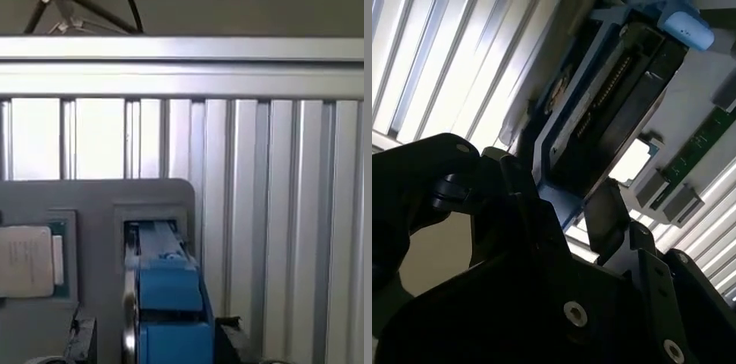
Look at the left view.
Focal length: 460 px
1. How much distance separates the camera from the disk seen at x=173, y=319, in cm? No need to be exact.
14 centimeters
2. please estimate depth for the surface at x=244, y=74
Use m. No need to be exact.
0.29 meters
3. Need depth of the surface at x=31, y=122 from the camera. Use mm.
270 millimeters
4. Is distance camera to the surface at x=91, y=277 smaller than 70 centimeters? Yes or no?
yes
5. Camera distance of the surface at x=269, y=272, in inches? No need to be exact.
11 inches
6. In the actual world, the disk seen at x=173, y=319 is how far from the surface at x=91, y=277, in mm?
142 millimeters
